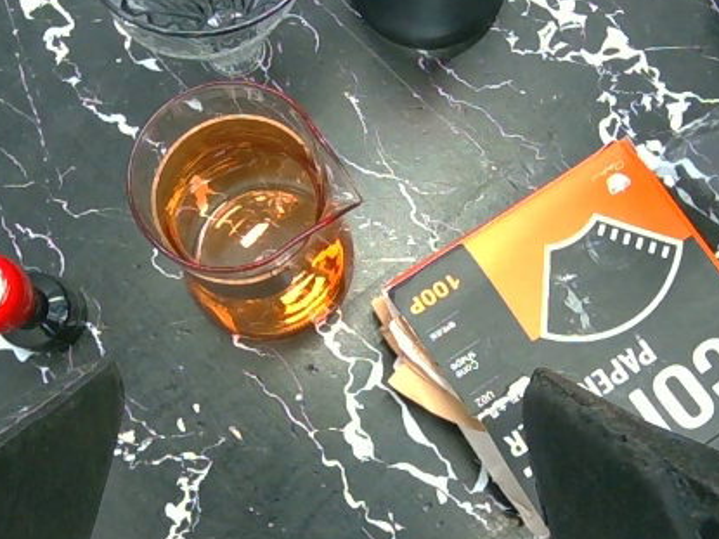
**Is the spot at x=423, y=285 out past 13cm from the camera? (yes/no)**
yes

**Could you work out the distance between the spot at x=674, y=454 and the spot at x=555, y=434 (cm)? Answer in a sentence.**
Measured in 3D, the distance from the spot at x=674, y=454 to the spot at x=555, y=434 is 3.5cm.

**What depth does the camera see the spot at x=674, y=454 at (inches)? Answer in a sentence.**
The z-distance from the camera to the spot at x=674, y=454 is 3.7in.

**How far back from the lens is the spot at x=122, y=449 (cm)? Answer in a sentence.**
The camera is separated from the spot at x=122, y=449 by 34.2cm.

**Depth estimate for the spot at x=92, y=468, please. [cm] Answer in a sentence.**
In this image, the depth of the spot at x=92, y=468 is roughly 12.9cm.

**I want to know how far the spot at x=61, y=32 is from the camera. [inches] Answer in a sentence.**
The distance between the lens and the spot at x=61, y=32 is 15.5in.

